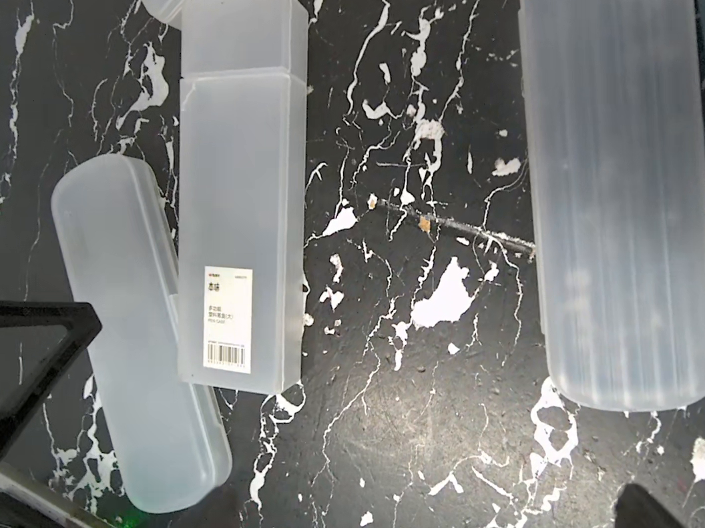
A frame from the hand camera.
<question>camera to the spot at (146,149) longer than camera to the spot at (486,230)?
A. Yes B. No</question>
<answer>A</answer>
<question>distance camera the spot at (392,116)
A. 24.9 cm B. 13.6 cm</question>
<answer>A</answer>
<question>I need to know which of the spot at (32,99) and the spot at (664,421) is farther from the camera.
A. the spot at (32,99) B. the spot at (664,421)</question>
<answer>A</answer>
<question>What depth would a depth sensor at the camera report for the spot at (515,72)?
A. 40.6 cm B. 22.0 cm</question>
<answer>B</answer>
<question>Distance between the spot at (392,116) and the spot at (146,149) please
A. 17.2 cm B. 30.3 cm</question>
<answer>A</answer>
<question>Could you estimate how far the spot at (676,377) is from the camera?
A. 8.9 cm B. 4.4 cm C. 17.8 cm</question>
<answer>C</answer>
